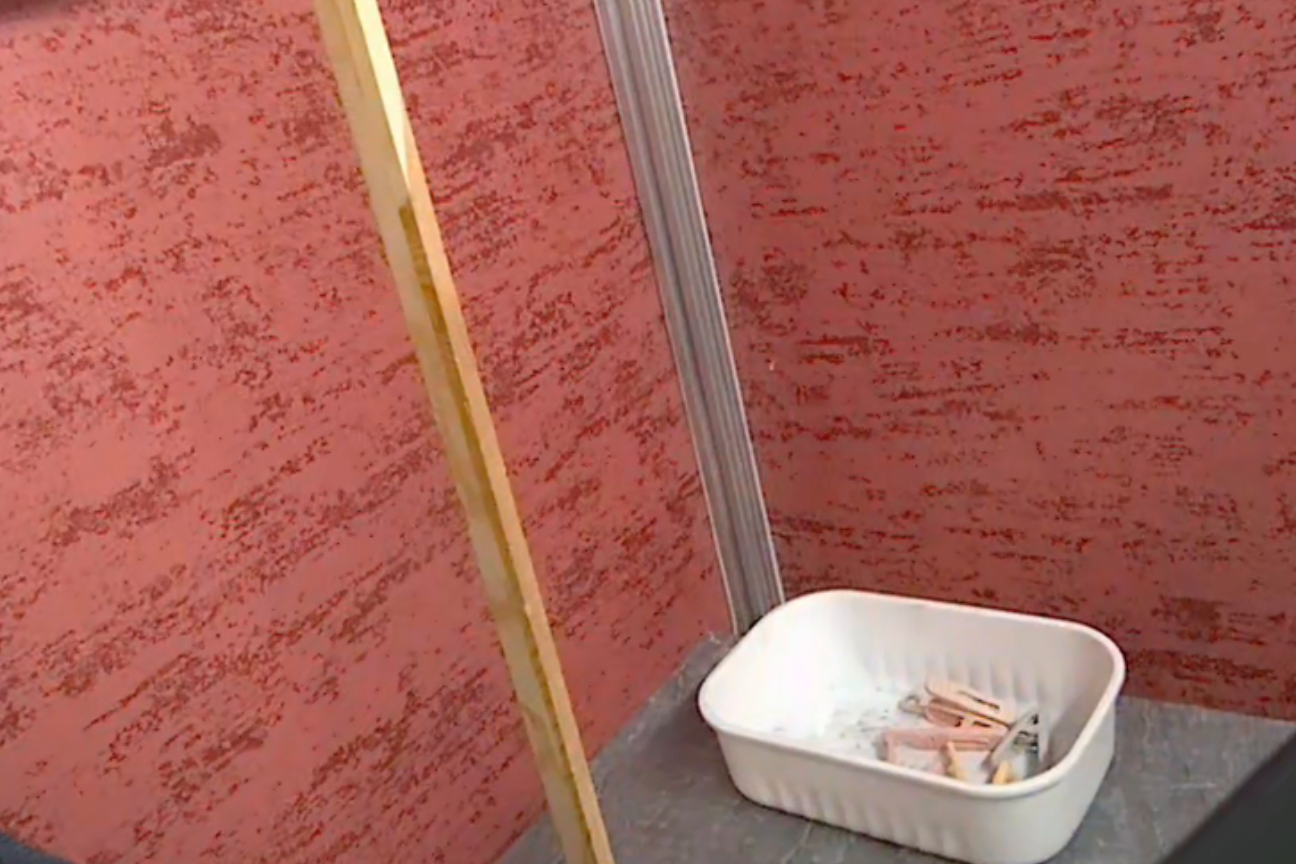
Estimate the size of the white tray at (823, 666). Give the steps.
True size ≈ 25.2 cm
Edges: (699, 695), (1111, 756)
Size in the image = √((1111 - 699)² + (756 - 695)²) = 416 px
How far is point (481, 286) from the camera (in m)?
0.760
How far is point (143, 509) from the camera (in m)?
0.587
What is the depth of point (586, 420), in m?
0.849
